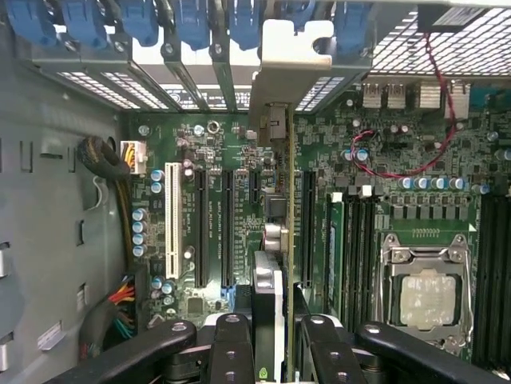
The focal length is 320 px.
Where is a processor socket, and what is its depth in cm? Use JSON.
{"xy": [423, 297], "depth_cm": 24.5}
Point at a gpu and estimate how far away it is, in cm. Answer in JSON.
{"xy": [267, 280], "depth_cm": 12.5}
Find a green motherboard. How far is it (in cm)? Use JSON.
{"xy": [184, 136], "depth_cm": 24.1}
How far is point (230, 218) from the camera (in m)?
0.242
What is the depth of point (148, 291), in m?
0.242
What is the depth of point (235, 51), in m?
0.132
